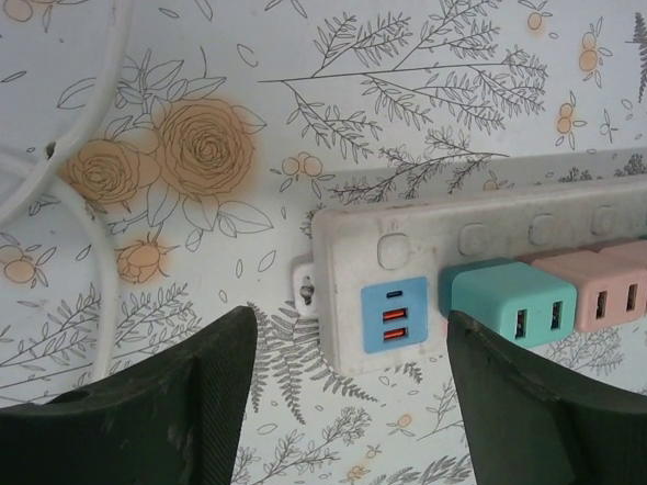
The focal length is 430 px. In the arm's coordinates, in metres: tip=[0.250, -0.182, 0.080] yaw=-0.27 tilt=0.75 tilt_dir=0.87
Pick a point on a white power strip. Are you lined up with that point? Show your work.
White power strip: at (376, 243)
Going straight down, the gripper lands at: (301, 274)
Error right in the picture ≈ 0.027 m
Error up in the picture ≈ 0.019 m
Picture right, in the arm's axes = (cos(yaw), sin(yaw)) = (cos(-0.27), sin(-0.27)) = (0.964, -0.267)
Picture up, in the arm's axes = (-sin(yaw), cos(yaw)) = (0.267, 0.964)
Move = error right * picture right + error up * picture up = 0.027 * (0.964, -0.267) + 0.019 * (0.267, 0.964) = (0.031, 0.011) m
Target = tip + move = (0.250, -0.182) + (0.031, 0.011) = (0.281, -0.171) m
Length of the move = sqrt(0.031^2 + 0.011^2) = 0.033 m
Lined up (within 0.02 m)? 0.033 >= 0.02, so no
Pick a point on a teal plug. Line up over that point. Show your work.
Teal plug: at (518, 300)
Going straight down, the gripper lands at: (301, 274)
Error right in the picture ≈ 0.067 m
Error up in the picture ≈ 0.001 m
Picture right, in the arm's axes = (cos(yaw), sin(yaw)) = (cos(-0.27), sin(-0.27)) = (0.964, -0.267)
Picture up, in the arm's axes = (-sin(yaw), cos(yaw)) = (0.267, 0.964)
Move = error right * picture right + error up * picture up = 0.067 * (0.964, -0.267) + 0.001 * (0.267, 0.964) = (0.065, -0.017) m
Target = tip + move = (0.250, -0.182) + (0.065, -0.017) = (0.315, -0.199) m
Length of the move = sqrt(0.065^2 + (-0.017)^2) = 0.067 m
Lined up before the move (within 0.02 m)? 0.067 >= 0.02, so no
